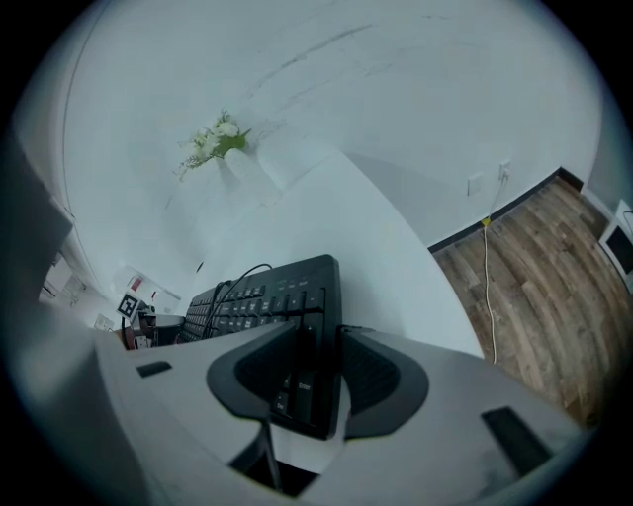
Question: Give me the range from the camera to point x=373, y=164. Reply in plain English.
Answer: The z-distance from the camera to point x=373, y=164 is 44.5 cm.

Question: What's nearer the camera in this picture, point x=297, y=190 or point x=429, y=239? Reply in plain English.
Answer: Comparing point x=297, y=190 with point x=429, y=239, the nearer to the camera is point x=297, y=190.

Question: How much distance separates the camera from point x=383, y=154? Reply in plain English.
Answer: Point x=383, y=154 appears at a camera distance of 42.1 cm.

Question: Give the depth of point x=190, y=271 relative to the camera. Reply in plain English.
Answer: Measured from the camera, point x=190, y=271 is 79.8 cm away.

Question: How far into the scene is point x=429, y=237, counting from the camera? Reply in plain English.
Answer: Point x=429, y=237 lies at roughly 66.5 cm from the camera.

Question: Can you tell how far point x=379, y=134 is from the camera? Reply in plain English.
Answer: Point x=379, y=134 sits 38.0 cm from the camera.

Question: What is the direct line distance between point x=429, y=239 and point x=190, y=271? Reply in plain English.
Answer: The straight-line distance between point x=429, y=239 and point x=190, y=271 is 143.5 cm.

